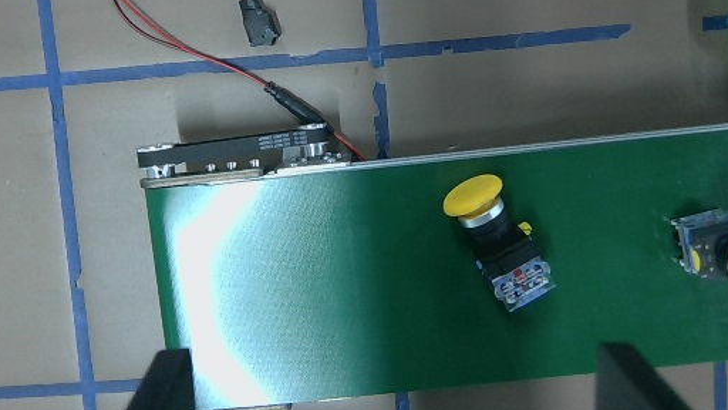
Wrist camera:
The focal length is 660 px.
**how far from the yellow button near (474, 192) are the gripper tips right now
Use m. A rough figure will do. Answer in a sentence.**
Distance from the claw tips to the yellow button near (474, 192) is estimated at 0.26 metres.

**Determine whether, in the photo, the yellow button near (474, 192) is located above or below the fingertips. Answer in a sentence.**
The yellow button near (474, 192) appears above the fingertips in the photo.

